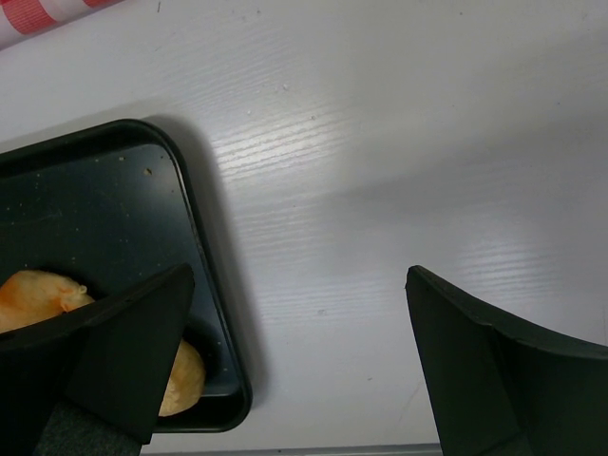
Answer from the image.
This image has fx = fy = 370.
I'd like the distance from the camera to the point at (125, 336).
0.100 meters
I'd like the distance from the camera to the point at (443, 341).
0.105 meters
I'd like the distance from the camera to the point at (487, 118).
0.208 meters
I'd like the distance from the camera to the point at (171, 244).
0.276 meters
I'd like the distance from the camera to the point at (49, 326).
0.085 meters
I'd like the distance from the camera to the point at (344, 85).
0.221 meters
